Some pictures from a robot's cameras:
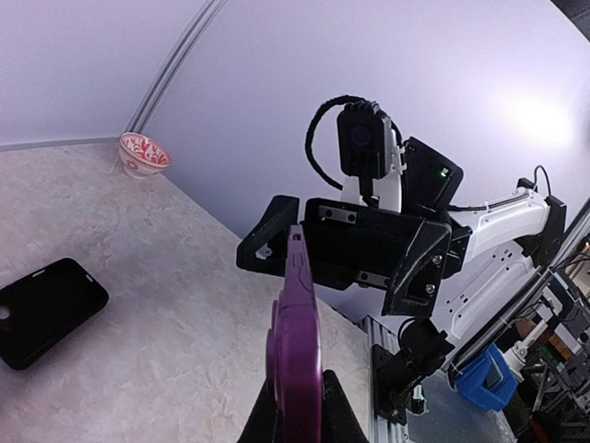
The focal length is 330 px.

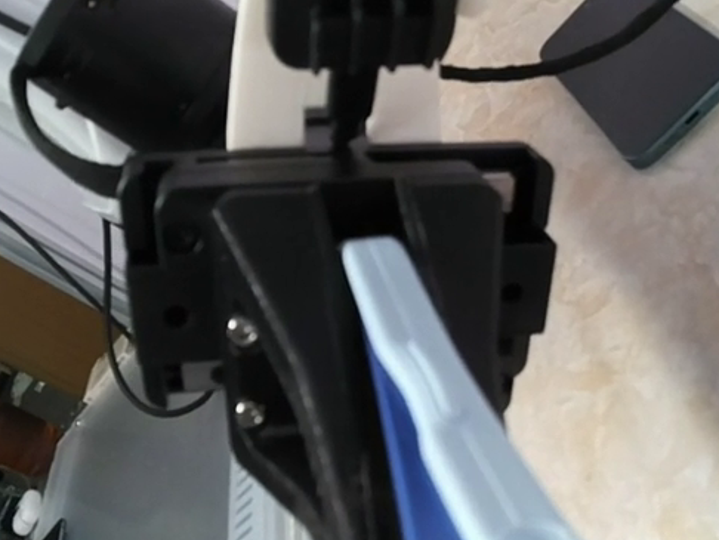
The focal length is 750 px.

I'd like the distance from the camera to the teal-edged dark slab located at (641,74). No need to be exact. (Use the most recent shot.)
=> about 35 cm
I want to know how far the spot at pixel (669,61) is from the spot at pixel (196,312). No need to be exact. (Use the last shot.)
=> about 27 cm
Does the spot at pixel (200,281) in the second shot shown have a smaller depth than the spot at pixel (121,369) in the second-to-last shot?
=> yes
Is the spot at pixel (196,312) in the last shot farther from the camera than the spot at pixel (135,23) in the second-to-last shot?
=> no
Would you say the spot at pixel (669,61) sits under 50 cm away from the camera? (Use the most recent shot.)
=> yes
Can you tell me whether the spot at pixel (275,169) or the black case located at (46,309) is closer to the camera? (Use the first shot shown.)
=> the black case located at (46,309)
